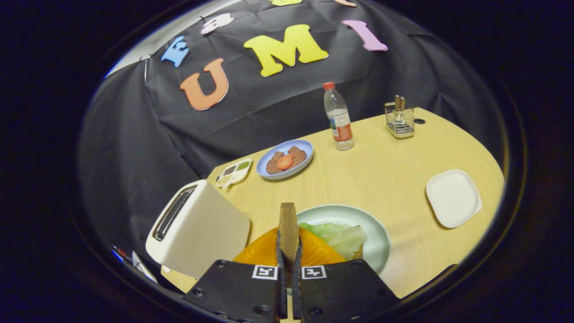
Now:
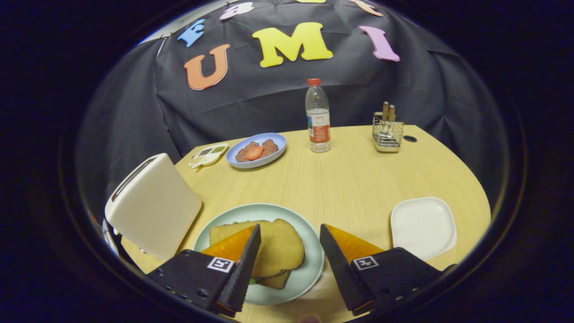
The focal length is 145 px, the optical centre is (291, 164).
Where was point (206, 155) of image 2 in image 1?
[232, 174]
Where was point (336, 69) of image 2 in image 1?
[335, 67]
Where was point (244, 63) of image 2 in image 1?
[243, 75]
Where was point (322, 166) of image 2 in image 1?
[354, 162]
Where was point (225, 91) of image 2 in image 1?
[232, 106]
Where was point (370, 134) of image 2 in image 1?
[384, 124]
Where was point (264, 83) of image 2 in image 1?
[270, 92]
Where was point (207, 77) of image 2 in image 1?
[210, 95]
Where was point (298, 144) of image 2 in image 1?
[322, 146]
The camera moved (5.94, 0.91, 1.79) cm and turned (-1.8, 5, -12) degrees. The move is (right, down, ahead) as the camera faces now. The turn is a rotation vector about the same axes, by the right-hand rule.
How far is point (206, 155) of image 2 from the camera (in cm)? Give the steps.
Same point in image 1: (232, 174)
Lens distortion: too large to triangulate
Depth ≈ 52.5 cm
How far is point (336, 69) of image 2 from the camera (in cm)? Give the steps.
Same point in image 1: (335, 67)
Lens distortion: too large to triangulate
Depth ≈ 51.0 cm
